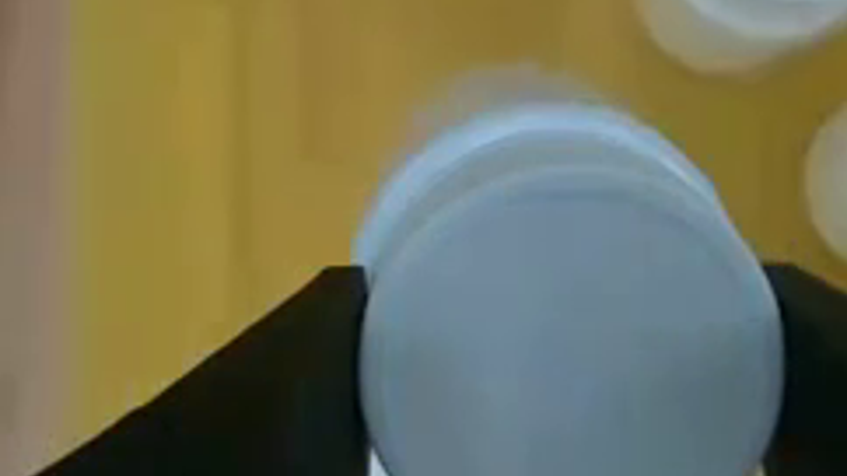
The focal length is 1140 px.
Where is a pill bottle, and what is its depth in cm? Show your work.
Position in the image: (565, 355)
Edges: (363, 347), (779, 327)
Span in the image = sqrt((779 - 363)**2 + (347 - 327)**2) = 416 px
Actual span ~ 3.4 cm
Depth = focal length * actual span / span in the image = 1140 * 3.4 / 416 = 9.3 cm
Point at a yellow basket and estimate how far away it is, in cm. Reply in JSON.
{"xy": [183, 8], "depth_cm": 25.4}
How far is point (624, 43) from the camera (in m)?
0.247
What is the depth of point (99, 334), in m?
0.249
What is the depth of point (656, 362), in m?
0.093
